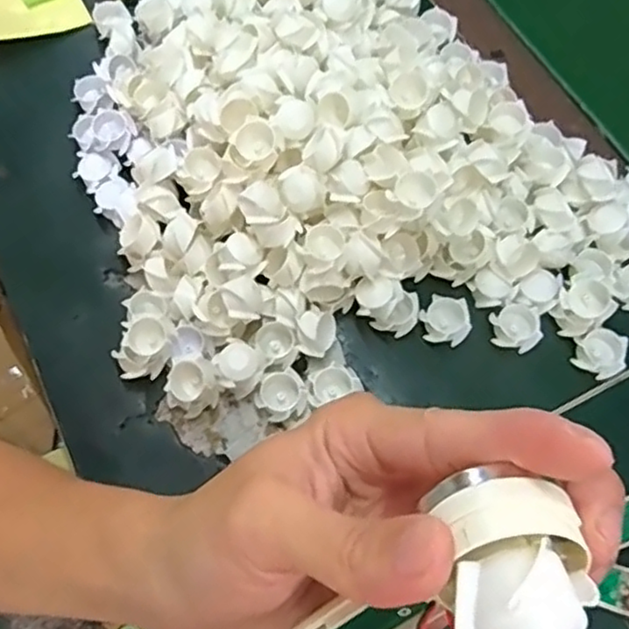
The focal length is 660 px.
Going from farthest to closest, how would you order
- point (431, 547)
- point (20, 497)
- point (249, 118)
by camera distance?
point (249, 118) > point (20, 497) > point (431, 547)

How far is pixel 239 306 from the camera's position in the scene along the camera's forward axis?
0.40m

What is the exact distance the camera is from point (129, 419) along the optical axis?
0.42 metres

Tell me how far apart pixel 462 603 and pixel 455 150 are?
33.5cm

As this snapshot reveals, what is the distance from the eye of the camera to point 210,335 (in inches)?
16.57

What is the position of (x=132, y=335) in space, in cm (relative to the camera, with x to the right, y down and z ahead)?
(-11.4, 1.3, 41.1)

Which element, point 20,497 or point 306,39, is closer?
point 20,497

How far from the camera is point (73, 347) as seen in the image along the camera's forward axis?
0.44 m

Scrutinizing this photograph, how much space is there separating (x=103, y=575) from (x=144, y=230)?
0.815 ft

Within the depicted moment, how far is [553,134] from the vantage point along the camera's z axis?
47.7 centimetres

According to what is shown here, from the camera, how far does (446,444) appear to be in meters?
0.17

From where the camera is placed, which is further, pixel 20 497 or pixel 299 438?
pixel 20 497

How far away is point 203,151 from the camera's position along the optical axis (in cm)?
43.0

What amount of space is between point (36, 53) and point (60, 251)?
179mm

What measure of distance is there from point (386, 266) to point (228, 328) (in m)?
0.11

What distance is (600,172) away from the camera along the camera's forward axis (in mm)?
428

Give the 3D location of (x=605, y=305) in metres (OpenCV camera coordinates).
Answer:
(0.182, -0.006, 0.421)

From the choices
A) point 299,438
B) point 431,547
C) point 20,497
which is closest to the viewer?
point 431,547

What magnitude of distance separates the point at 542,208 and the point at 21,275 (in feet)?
1.18

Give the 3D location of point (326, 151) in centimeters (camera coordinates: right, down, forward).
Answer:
(0.7, -9.7, 39.5)

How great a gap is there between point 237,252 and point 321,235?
0.05 m

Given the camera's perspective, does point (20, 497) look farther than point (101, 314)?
No

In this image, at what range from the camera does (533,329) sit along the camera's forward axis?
1.400 feet
